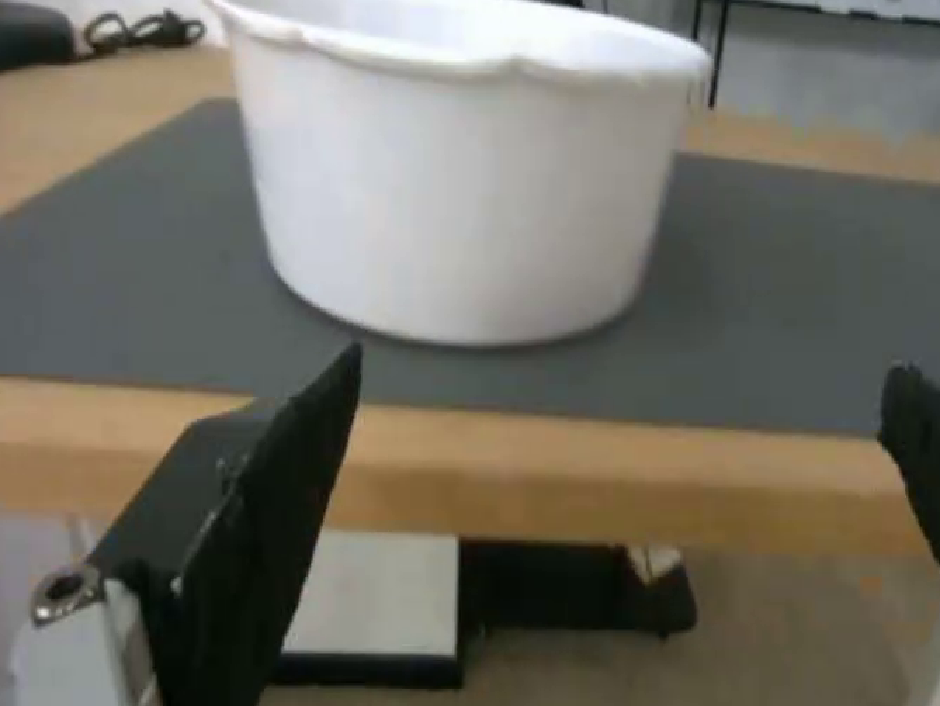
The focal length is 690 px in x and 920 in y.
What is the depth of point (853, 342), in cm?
35.5
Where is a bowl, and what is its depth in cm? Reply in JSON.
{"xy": [455, 159], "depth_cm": 25.5}
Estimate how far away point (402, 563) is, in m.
1.114
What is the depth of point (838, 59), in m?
2.981
